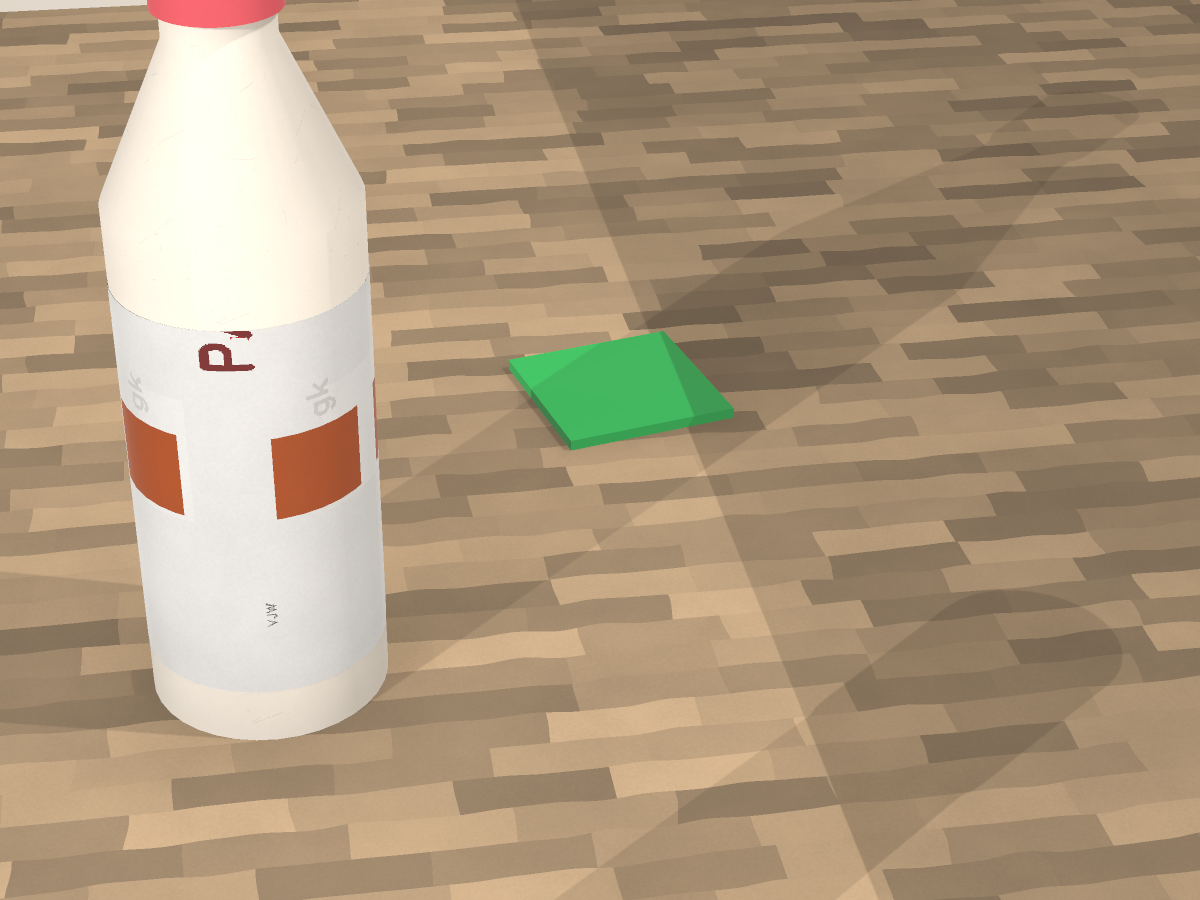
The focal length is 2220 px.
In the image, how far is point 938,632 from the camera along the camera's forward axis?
1.958 feet

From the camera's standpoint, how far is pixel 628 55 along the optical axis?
0.955 metres

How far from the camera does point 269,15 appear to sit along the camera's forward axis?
48.0 cm

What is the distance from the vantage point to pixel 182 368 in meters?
0.501

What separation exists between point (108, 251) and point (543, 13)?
0.526 m

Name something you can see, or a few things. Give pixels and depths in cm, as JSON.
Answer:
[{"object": "tile", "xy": [619, 390], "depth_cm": 70.0}]

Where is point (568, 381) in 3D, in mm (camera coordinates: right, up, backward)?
(-10, 22, -705)

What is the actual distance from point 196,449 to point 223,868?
0.097 metres

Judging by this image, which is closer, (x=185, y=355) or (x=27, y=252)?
(x=185, y=355)

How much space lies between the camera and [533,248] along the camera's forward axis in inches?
31.25

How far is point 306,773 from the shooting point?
544mm

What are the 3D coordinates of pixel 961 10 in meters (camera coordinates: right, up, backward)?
(0.164, 0.199, -1.007)

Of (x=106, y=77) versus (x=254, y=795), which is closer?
(x=254, y=795)

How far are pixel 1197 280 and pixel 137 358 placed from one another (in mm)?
416

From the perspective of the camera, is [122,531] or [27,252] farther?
[27,252]

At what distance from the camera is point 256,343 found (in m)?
0.497

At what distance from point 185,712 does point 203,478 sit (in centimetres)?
7.4

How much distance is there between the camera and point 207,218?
484mm
